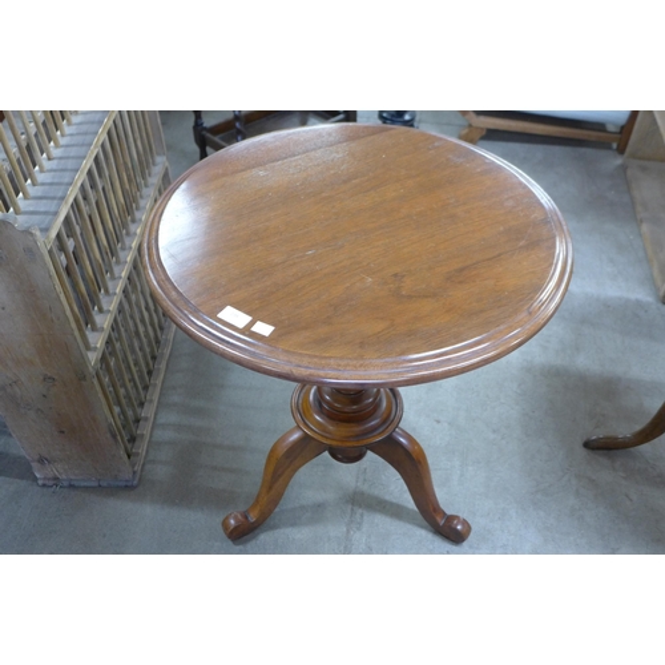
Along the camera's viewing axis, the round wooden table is 1.37 meters out.
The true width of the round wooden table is 0.59 meters.
